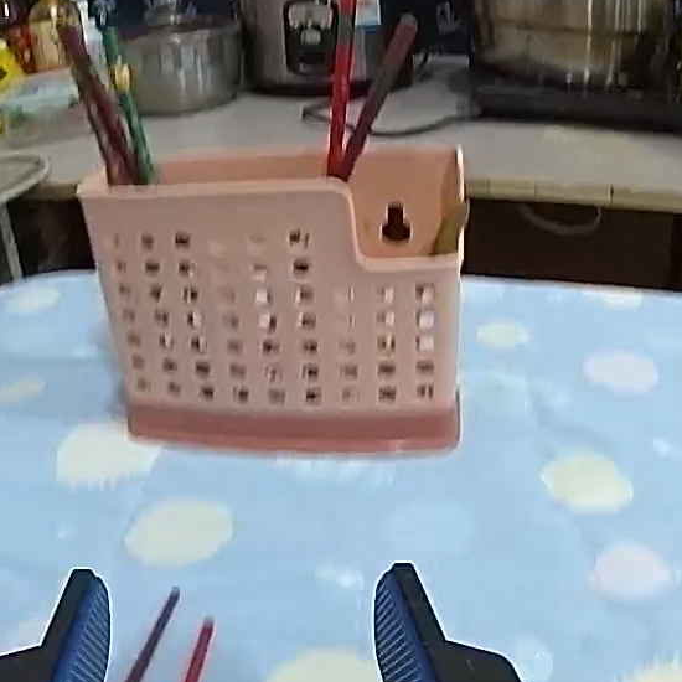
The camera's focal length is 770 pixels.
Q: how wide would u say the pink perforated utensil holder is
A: ~18.1 cm
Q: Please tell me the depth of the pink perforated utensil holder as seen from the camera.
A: ~37.5 cm
